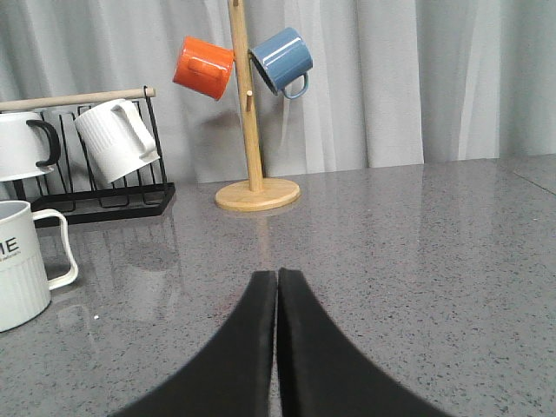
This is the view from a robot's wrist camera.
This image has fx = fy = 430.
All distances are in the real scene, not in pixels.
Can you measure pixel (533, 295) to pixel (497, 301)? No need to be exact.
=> 3 centimeters.
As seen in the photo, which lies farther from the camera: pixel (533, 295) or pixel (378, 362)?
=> Pixel (533, 295).
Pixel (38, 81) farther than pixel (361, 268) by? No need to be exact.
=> 35 centimeters.
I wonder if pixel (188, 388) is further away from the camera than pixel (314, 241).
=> No.
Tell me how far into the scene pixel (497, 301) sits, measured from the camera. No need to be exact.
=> 35 centimeters.
